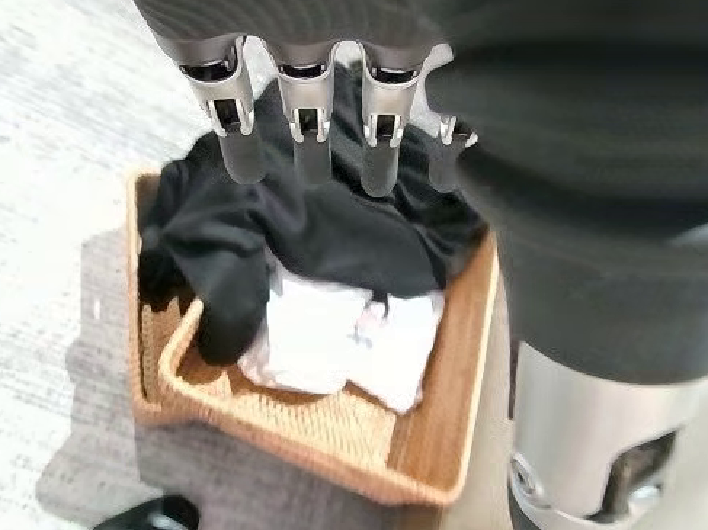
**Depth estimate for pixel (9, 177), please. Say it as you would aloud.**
five hundred thirty-eight millimetres

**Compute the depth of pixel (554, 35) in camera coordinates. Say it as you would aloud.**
fifty-two millimetres

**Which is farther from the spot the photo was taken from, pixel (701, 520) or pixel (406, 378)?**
pixel (406, 378)

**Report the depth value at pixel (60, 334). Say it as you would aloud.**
four hundred ninety-four millimetres

